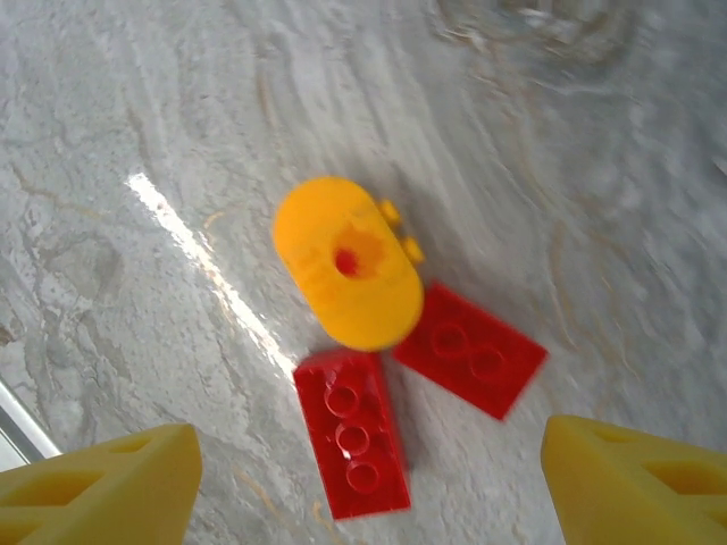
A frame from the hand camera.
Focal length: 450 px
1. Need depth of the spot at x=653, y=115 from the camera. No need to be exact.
Somewhere near 165 mm.
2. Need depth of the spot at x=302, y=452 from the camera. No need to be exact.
Somewhere near 197 mm.
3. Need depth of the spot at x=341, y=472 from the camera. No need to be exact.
Somewhere near 172 mm.
